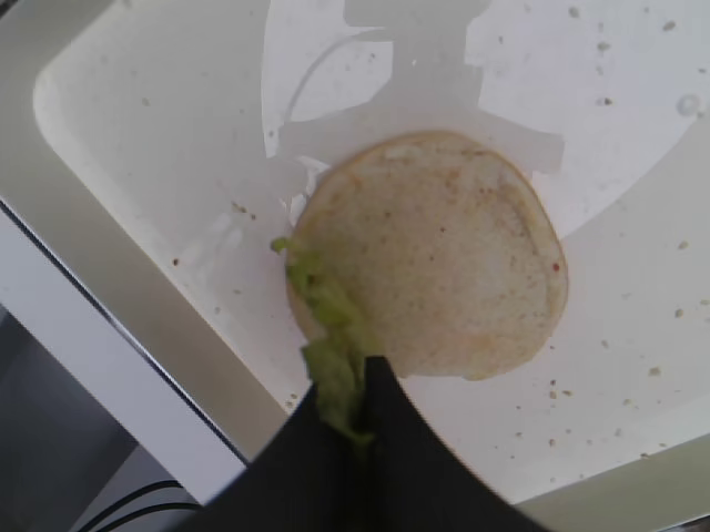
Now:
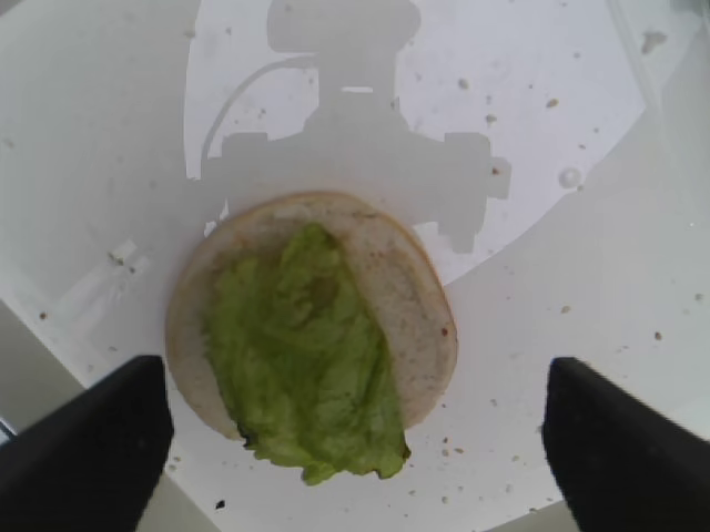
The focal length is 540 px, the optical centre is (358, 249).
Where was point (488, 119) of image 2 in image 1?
[601, 47]
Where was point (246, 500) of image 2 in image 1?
hidden
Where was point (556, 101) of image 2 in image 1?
[673, 23]
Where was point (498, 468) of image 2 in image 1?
[608, 411]
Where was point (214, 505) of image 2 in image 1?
hidden
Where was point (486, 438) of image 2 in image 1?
[595, 381]
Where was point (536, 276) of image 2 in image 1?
[651, 211]
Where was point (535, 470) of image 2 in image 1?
[647, 414]
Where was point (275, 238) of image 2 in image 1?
[387, 179]
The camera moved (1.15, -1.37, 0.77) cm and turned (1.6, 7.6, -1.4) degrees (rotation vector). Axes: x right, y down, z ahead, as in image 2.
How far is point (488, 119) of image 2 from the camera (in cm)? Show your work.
In image 1: (601, 47)
Lens distortion: small
With the camera's turn undone = (601, 47) rotated by (-1.6, -7.6, 1.4) degrees = (522, 78)
Parallax in y = 78 - 119 = -41 px
Pixels from centre = 78 - 249 = -171 px
Depth = (focal length * move down - pixels from centre * move ahead) / parallax = (540 * (-1.37) - (-171) * 0.77) / (-41) = (-739.8 - (-131.67)) / (-41) = -608.13 / (-41) = 14.8 cm
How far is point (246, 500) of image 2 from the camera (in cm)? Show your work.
In image 1: hidden, so can't triangulate
Depth ≈ 21.0 cm
